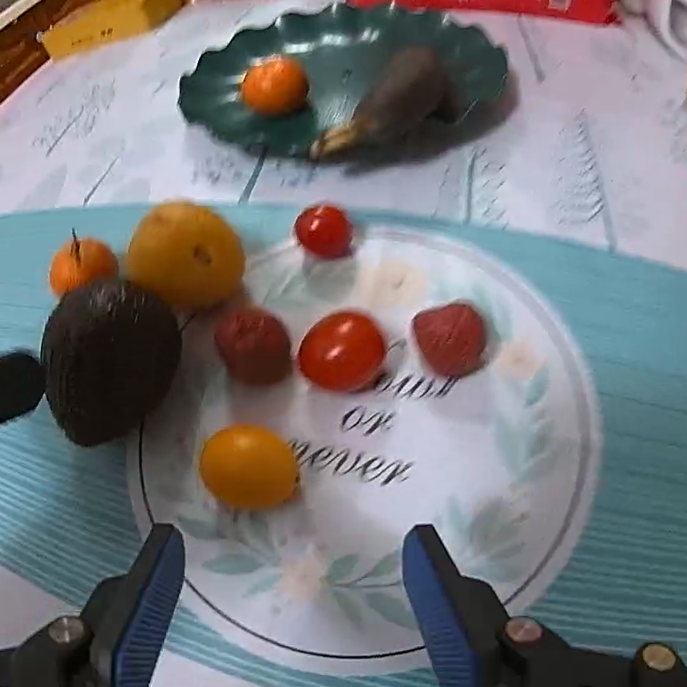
Q1. For the small yellow fruit, is its width over 2 cm? True or false?
A1. True

Q2. Checking: how far is the dark avocado from my camera right now in centimeters? Roughly is fine. Just the number.
A2. 18

Q3. Which is closer to where the photo was taken from, the green plate or the small yellow fruit?
A3. small yellow fruit

